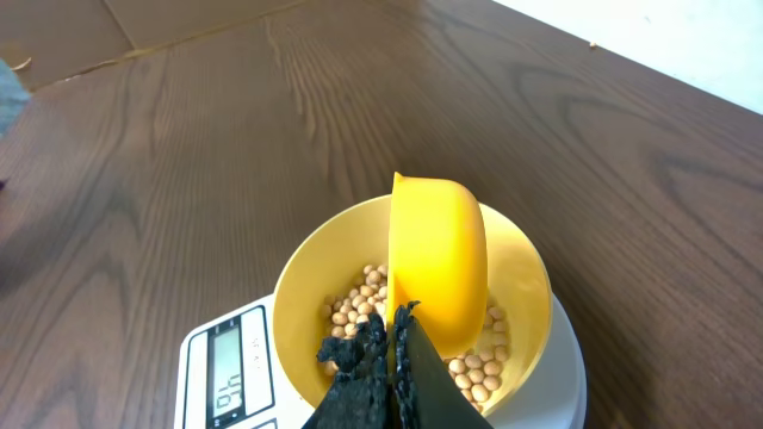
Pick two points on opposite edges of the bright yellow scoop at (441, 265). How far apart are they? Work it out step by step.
True size ≈ 2.9 cm
Edge pixels: (389, 264), (487, 267)
Size in the image = √((487 - 389)² + (267 - 264)²) = 98 px
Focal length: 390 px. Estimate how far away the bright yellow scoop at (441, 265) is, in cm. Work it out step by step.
Depth = focal length · true size / size in the image = 390 · 2.9 / 98 = 11.5 cm
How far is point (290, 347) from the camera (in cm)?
17.0
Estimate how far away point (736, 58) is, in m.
0.319
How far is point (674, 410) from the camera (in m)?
0.187
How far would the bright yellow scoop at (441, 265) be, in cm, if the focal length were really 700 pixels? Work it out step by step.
Depth = focal length · true size / size in the image = 700 · 2.9 / 98 = 20.7 cm
